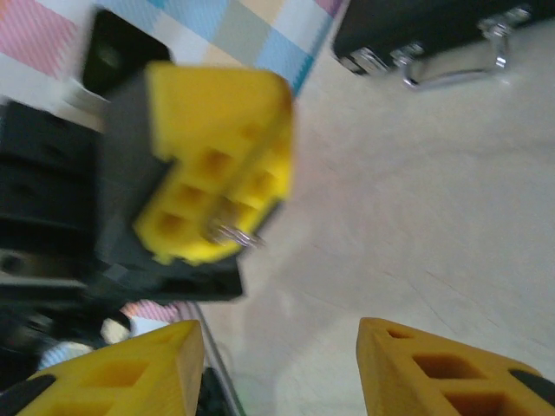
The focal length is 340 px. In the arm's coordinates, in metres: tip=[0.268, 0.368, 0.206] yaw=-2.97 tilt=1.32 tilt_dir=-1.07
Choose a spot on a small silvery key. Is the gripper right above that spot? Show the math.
Small silvery key: at (236, 234)
Spot straight below the gripper: right of the image
Gap right in the image: about -0.008 m
Gap up in the image: about 0.035 m
Image right, in the arm's axes = (cos(yaw), sin(yaw)) = (cos(-2.97), sin(-2.97)) = (-0.985, -0.171)
Image up, in the arm's axes = (-sin(yaw), cos(yaw)) = (0.171, -0.985)
Move = gap right * image right + gap up * image up = -0.008 * (-0.985, -0.171) + 0.035 * (0.171, -0.985) = (0.014, -0.033) m
Goal = tip + move = (0.268, 0.368) + (0.014, -0.033) = (0.282, 0.335) m
Distance to move = sqrt(0.014^2 + (-0.033)^2) = 0.036 m
Lined up (within 0.02 m)? 0.036 >= 0.02, so no
